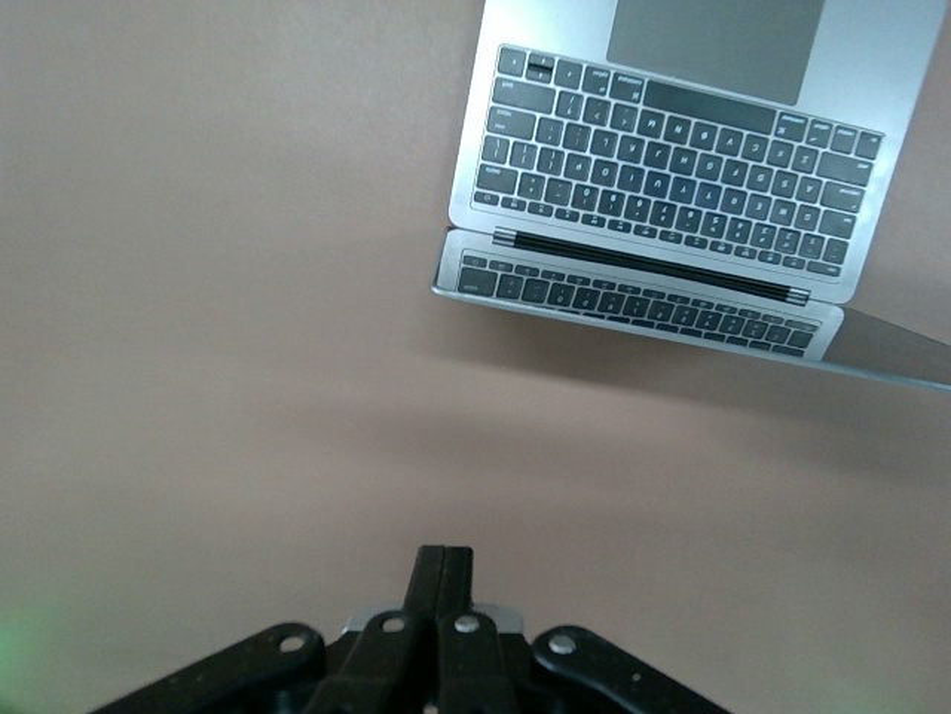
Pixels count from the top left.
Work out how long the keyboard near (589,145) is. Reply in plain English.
The actual length of the keyboard near (589,145) is close to 27.2 cm.
